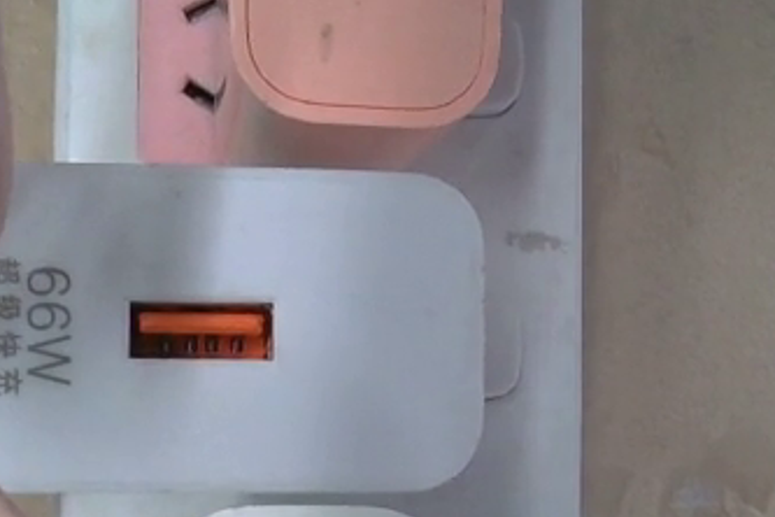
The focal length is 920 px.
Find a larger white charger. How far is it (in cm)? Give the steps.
Pixel: (357, 397)
Opposite edges: (195, 168), (195, 490)
Size in pixels = 490 − 168 = 322 px
True size ≈ 2.9 cm
Depth = focal length × true size / size in pixels = 920 × 2.9 / 322 = 8.3 cm
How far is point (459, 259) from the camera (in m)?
0.084
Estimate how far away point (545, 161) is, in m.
0.136
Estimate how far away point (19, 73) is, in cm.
17.9
